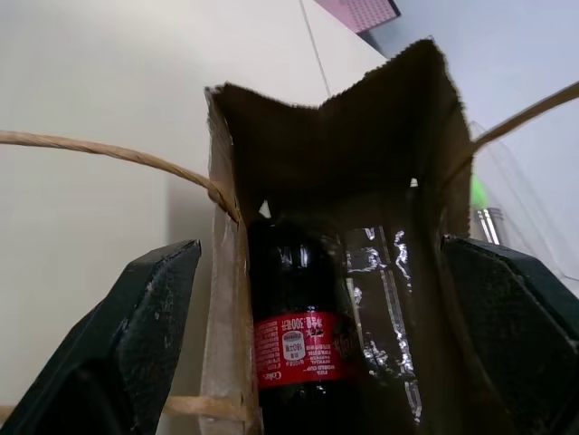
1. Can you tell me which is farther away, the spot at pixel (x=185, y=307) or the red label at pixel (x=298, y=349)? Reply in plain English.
The red label at pixel (x=298, y=349) is more distant.
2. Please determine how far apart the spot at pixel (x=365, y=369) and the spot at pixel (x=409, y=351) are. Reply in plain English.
The distance is about 2.3 cm.
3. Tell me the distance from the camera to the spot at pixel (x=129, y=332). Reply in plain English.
Close to 6.1 cm.
